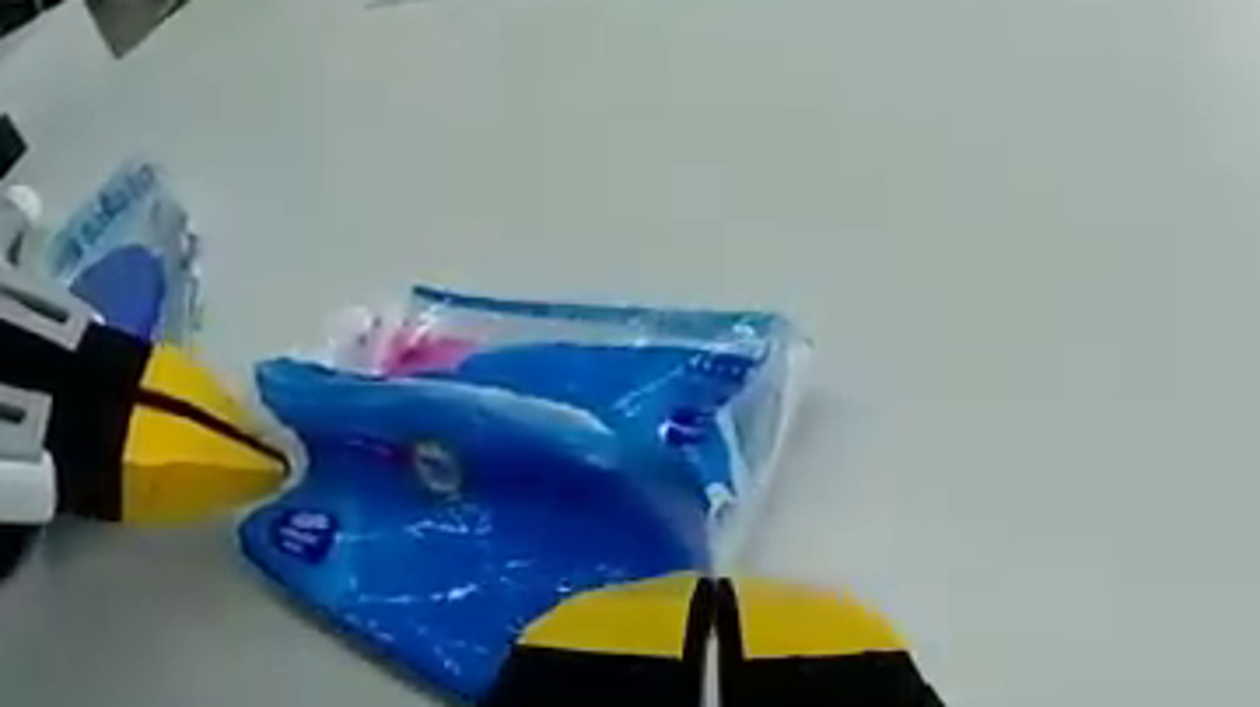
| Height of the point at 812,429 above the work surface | 0 millimeters. |
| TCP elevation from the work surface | 32 millimeters. |
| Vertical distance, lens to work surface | 161 millimeters. |
